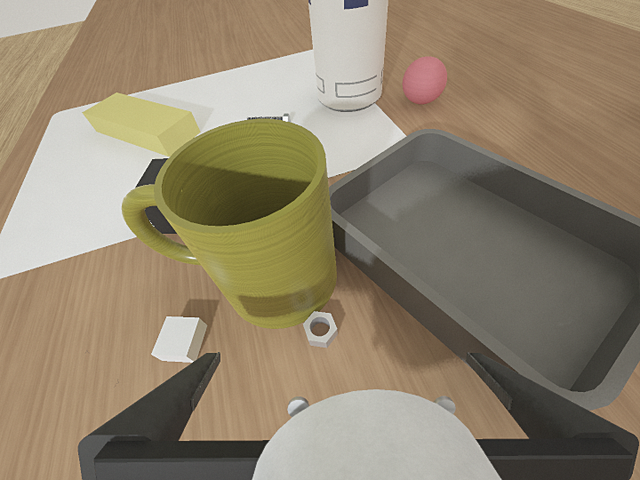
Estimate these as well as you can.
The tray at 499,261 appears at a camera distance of 17.7 cm.
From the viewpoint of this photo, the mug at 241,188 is 16.8 cm away.
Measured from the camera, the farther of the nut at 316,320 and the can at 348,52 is the can.
